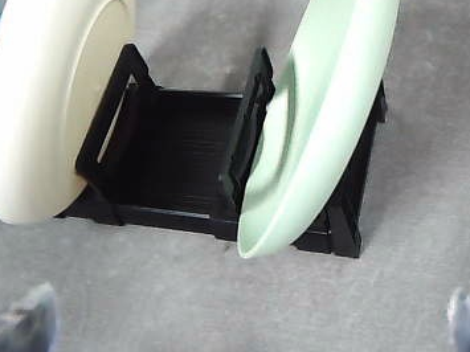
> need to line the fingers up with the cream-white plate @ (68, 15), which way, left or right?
Left, as far as I can tell.
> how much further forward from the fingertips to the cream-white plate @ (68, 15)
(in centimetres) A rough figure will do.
That'd be 21 centimetres.
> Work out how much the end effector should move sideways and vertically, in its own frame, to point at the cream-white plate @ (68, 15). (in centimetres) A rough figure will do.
The gripper should go 10 centimetres to the left and 5 centimetres up.
